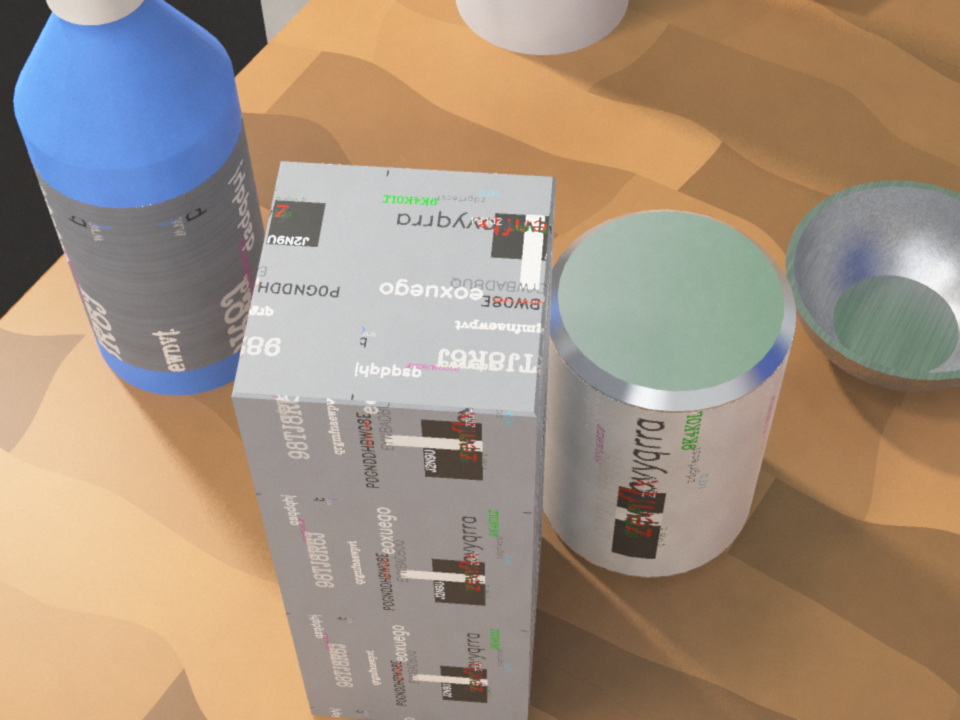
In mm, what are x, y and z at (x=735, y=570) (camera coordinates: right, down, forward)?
(86, 71, 542)

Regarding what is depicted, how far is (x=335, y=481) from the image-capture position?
0.390m

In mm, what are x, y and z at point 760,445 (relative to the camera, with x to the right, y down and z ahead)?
(87, 26, 497)

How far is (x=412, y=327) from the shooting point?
372 millimetres

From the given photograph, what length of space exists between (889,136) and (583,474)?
0.789 feet

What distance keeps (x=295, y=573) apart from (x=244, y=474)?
0.455 ft

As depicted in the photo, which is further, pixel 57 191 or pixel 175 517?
pixel 175 517

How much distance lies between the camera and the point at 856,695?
1.692ft

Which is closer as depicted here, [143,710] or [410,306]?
[410,306]

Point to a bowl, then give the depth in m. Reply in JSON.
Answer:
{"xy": [882, 283], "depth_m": 0.605}

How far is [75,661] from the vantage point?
20.70 inches

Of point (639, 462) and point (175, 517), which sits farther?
point (175, 517)

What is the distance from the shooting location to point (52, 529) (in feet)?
1.817

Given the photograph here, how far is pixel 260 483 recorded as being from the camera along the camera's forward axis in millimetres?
394

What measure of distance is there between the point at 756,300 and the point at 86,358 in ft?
0.851

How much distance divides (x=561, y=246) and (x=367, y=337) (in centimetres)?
26.1

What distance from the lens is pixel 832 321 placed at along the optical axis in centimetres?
59.5

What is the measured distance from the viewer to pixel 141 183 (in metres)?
0.491
